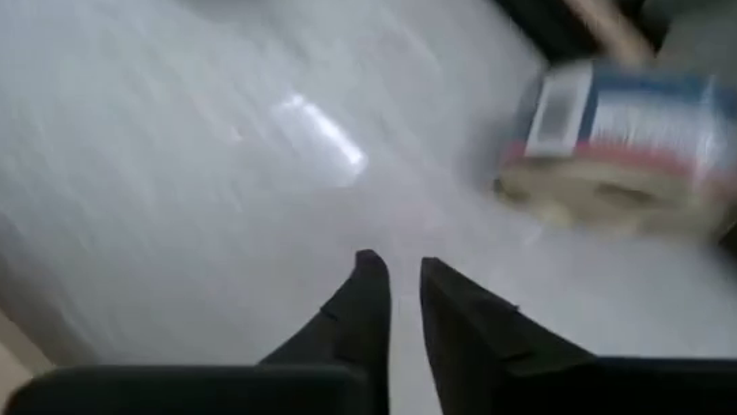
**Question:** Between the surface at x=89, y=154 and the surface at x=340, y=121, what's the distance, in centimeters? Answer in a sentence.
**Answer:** The 3D distance between the surface at x=89, y=154 and the surface at x=340, y=121 comes to 11.7 cm.

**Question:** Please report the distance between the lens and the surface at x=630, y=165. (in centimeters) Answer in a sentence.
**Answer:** The surface at x=630, y=165 appears at a camera distance of 14.9 cm.

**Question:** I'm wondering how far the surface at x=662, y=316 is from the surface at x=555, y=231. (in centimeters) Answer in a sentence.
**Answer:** The direct distance between the surface at x=555, y=231 and the surface at x=662, y=316 works out to 7.1 cm.

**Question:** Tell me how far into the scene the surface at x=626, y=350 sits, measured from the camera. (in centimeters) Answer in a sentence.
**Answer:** The surface at x=626, y=350 lies at roughly 22.2 cm from the camera.

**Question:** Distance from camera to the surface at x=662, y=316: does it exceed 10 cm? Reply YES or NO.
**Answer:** YES

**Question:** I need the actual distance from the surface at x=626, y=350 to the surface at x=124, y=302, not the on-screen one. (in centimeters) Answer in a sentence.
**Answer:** Going straight from the surface at x=626, y=350 to the surface at x=124, y=302 covers 24.3 cm.

